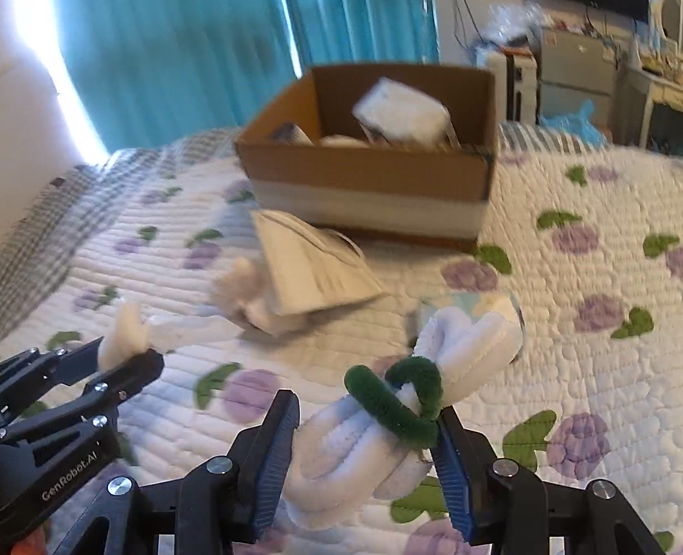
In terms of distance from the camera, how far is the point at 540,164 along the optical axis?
354 millimetres

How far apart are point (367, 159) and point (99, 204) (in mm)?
495

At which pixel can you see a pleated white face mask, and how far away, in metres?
(310, 264), 0.253 metres

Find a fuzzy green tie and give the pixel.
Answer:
[402,419]

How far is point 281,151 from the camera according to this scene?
0.267m

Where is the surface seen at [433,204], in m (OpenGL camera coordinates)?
(0.072, 0.059, -0.266)

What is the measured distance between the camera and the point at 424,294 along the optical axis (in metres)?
0.278

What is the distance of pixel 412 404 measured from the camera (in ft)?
0.335

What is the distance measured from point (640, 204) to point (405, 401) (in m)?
0.347

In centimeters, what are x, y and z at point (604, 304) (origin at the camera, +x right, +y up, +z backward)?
(21.0, -1.6, -22.0)

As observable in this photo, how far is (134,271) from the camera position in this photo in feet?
1.178

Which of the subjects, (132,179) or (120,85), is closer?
(132,179)

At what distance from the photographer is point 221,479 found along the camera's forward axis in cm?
6.6

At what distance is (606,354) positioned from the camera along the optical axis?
0.189 metres

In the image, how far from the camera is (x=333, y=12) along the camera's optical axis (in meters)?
1.686

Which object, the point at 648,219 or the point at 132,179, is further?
the point at 132,179

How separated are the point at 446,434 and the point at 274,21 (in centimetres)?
227.9

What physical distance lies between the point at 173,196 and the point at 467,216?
1.335 ft
